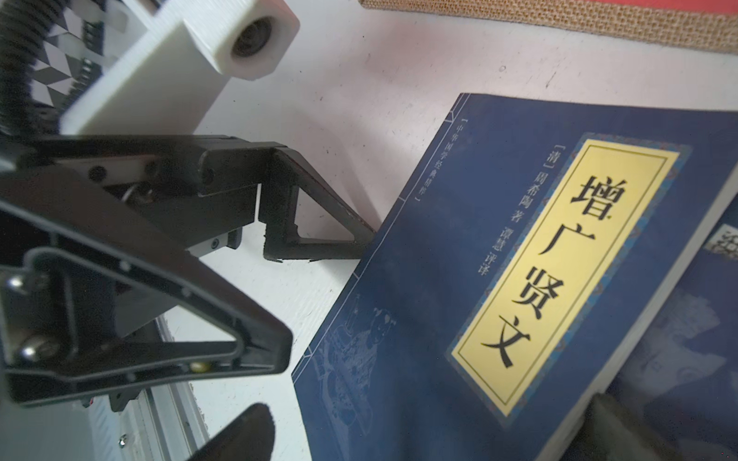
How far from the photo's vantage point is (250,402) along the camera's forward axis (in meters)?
0.217

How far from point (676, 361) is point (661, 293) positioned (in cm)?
2.2

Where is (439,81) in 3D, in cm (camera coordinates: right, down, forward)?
(4.6, -8.8, 19.7)

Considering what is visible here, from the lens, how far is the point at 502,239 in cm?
11.6

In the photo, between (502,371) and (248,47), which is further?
(248,47)

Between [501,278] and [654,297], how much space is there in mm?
44

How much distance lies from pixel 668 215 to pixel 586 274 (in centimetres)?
2.6

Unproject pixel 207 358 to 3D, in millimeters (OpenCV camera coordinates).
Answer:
(-51, 38, 104)

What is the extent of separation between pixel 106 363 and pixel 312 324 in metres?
0.110

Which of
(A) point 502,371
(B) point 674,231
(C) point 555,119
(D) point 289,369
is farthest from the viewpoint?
(D) point 289,369

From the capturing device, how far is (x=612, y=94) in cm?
13.4

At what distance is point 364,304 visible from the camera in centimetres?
16.1

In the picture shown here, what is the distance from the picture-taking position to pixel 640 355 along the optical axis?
0.085 m

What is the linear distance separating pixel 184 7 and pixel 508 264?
13.9 cm

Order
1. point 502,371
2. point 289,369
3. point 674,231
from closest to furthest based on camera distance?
point 674,231 < point 502,371 < point 289,369

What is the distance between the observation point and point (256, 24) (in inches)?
4.71

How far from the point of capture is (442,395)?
110mm

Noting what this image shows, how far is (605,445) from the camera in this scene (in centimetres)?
7.0

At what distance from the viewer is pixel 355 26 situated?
0.875ft

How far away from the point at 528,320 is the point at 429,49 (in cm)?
18.1

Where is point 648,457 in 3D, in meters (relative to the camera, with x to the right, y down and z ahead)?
(0.058, 0.044, 0.058)

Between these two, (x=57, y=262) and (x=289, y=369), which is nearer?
(x=57, y=262)
